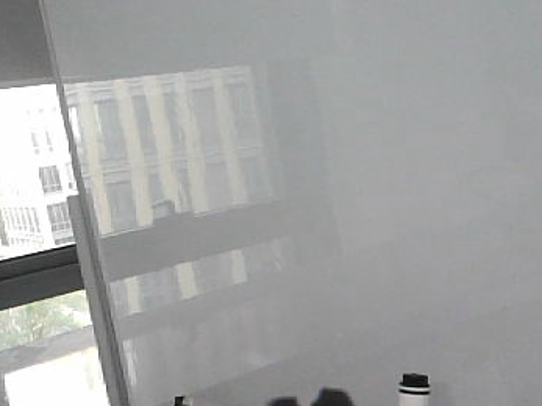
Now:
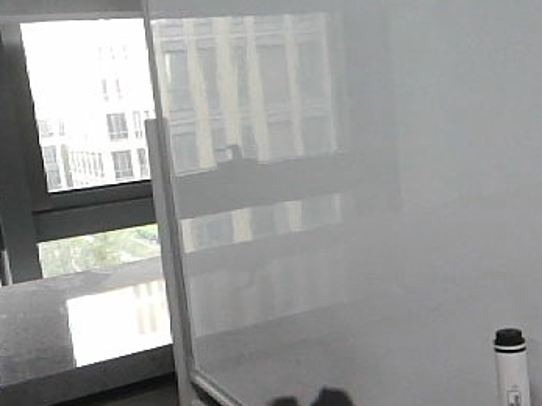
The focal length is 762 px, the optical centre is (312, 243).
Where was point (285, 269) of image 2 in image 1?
[222, 331]
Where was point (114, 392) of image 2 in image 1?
out of view
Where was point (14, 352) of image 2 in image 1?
out of view
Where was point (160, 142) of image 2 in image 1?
[85, 209]
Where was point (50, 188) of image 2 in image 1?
out of view
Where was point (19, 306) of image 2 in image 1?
out of view
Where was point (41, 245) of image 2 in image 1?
out of view
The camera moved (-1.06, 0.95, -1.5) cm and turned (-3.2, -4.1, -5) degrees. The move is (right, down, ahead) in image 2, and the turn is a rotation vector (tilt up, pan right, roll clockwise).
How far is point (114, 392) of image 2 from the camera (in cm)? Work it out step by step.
In image 1: out of view, so can't triangulate
Depth ~ 95.9 cm
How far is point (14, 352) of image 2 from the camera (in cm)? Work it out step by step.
In image 1: out of view, so can't triangulate
Depth ~ 101.1 cm
